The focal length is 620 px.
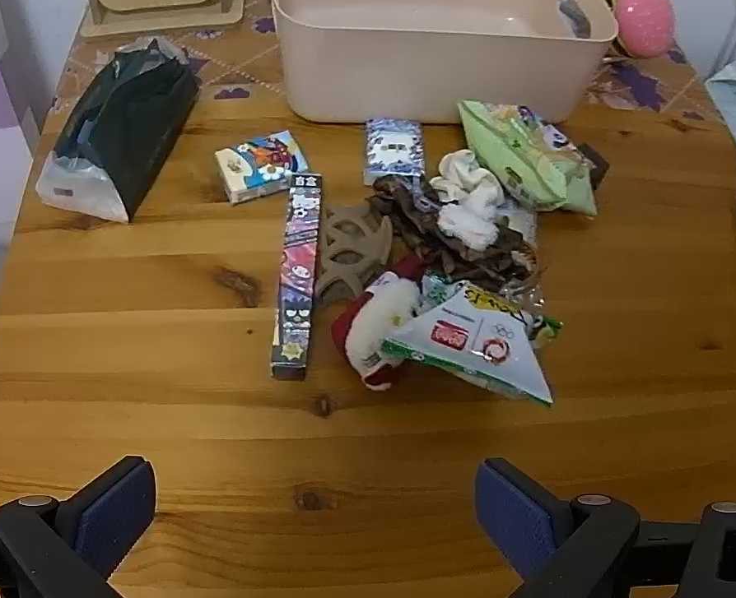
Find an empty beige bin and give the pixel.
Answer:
(426, 21)

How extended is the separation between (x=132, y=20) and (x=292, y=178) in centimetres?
29.1

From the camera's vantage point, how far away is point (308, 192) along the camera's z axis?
437mm

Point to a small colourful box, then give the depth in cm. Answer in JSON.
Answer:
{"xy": [262, 165], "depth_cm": 45.0}

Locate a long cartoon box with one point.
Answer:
(296, 276)

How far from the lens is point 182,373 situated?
0.379 metres

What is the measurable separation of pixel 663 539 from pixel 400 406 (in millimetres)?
294

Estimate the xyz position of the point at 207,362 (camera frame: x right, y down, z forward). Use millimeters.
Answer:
(-103, 40, 384)

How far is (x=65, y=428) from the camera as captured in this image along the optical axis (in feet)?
1.137

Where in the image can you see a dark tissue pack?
[122, 132]

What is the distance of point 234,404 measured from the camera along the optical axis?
1.214 feet

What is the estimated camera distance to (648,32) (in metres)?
0.575

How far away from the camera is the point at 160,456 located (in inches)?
13.65

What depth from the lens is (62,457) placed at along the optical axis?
335 millimetres

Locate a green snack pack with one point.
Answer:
(533, 153)

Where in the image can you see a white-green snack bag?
(472, 350)

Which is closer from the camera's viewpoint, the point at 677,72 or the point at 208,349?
the point at 208,349

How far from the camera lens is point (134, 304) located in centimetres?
40.1

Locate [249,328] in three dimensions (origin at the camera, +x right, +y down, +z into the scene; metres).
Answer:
(-0.078, 0.019, 0.398)

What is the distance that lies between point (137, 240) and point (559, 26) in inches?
17.15

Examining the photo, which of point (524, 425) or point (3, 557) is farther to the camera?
point (524, 425)

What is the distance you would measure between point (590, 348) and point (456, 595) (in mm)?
195
